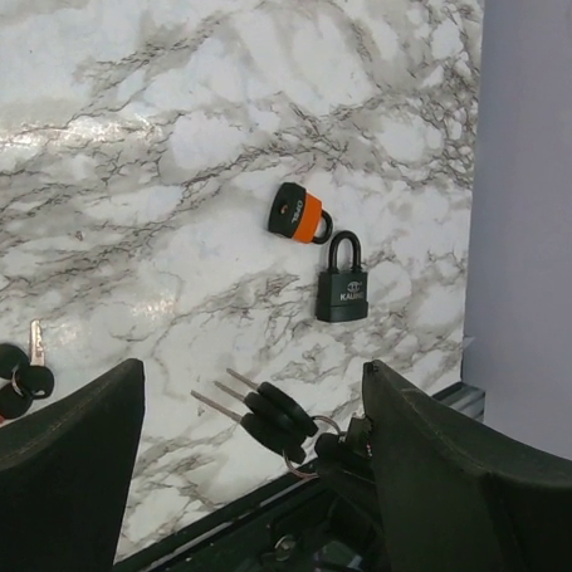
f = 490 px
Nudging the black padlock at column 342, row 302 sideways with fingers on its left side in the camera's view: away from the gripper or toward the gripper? away from the gripper
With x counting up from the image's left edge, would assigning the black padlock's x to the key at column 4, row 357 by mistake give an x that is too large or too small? too large
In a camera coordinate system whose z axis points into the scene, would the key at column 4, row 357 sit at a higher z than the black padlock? no
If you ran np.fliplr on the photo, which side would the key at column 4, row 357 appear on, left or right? right
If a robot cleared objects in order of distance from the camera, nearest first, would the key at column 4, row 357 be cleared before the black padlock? yes
